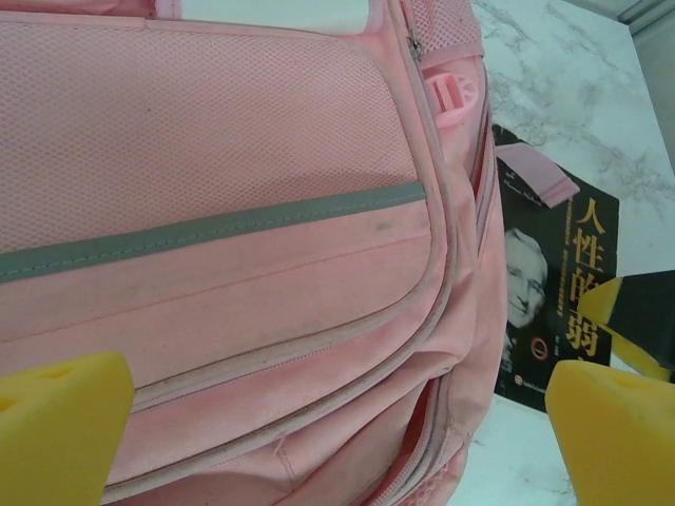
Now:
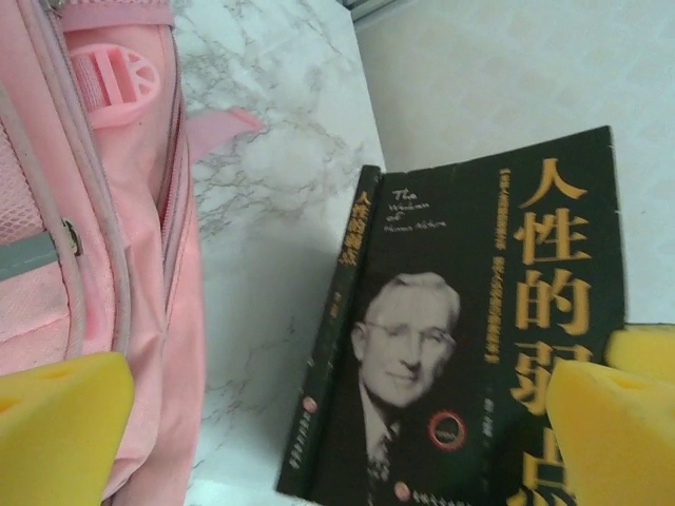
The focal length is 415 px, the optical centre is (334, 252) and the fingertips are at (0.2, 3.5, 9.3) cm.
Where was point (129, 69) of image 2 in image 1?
[458, 86]
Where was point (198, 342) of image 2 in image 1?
[500, 286]
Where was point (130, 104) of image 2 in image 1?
[458, 109]
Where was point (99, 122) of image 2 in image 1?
[439, 124]
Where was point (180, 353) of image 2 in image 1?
[488, 293]
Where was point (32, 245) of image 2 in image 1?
[413, 186]
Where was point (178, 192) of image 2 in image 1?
[486, 173]
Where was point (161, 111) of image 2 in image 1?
[476, 114]
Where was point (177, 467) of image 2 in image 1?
[486, 373]
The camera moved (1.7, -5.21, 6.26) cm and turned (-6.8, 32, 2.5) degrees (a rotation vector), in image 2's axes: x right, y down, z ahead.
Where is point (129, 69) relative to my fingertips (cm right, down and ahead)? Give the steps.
In image 1: (458, 86)
Lens distortion: small
With the camera's turn undone = (458, 86) rotated by (6.8, -32, -2.5) degrees = (211, 25)
Disparity in x = 211 - 129 = 82 px
Pixels from centre = 211 - 334 = -123 px
Depth = (focal length * move right - pixels from centre * move ahead) / disparity = (415 * 1.7 - (-123) * 6.26) / 82 = (705.5 - (-769.98)) / 82 = 1475.48 / 82 = 18.0 cm
Right of the camera: about -9.0 cm
Down from the camera: about -8.1 cm
Offset = (right, down, depth) - fingertips = (-9.0, -8.1, 18.0) - (0.2, 3.5, 9.3) = (-9.2, -11.6, 8.7) cm
Would closing now pinch that exact spot? no
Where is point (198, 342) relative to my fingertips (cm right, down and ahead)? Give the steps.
In image 1: (500, 286)
Lens distortion: small
With the camera's turn undone = (500, 286) rotated by (6.8, -32, -2.5) degrees = (259, 233)
Disparity in y = 233 - 342 = -109 px
Pixels from centre = 233 - 252 = -19 px
Depth = (focal length * move down - pixels from centre * move ahead) / disparity = (415 * (-5.21) - (-19) * 6.26) / (-109) = (-2162.15 - (-118.94)) / (-109) = -2043.21 / (-109) = 18.7 cm
Right of the camera = (x - centre x) * depth / focal length = (198 - 334) * 18.7 / 415 = -6.1 cm
Down from the camera = (y - centre y) * depth / focal length = (342 - 252) * 18.7 / 415 = 4.1 cm
Offset = (right, down, depth) - fingertips = (-6.1, 4.1, 18.7) - (0.2, 3.5, 9.3) = (-6.3, 0.6, 9.4) cm
Would closing now pinch that exact spot? no
